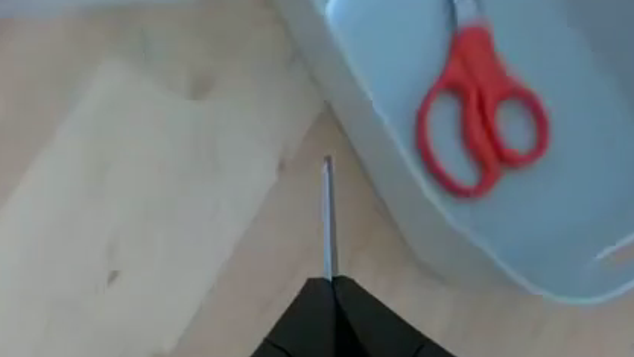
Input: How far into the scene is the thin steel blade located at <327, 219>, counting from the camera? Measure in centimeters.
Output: 21.5
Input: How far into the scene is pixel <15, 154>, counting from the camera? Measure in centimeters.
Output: 20.5
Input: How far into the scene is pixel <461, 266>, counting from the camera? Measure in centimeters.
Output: 19.0
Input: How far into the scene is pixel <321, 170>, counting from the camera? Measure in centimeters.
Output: 22.0
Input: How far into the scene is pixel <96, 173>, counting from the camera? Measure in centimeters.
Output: 20.8
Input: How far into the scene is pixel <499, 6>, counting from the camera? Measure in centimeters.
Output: 24.8
